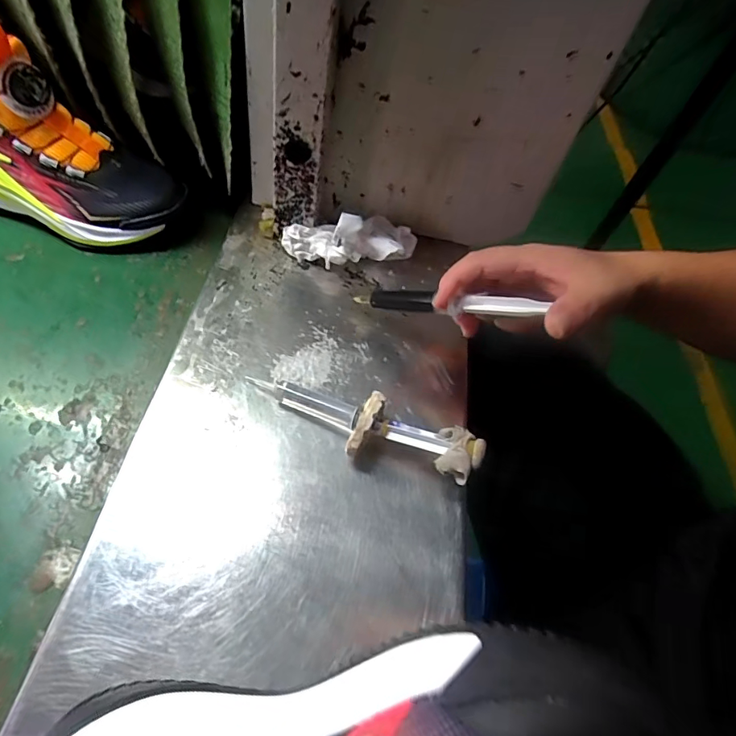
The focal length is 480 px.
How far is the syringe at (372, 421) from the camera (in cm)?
33.3
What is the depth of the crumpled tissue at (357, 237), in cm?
44.2
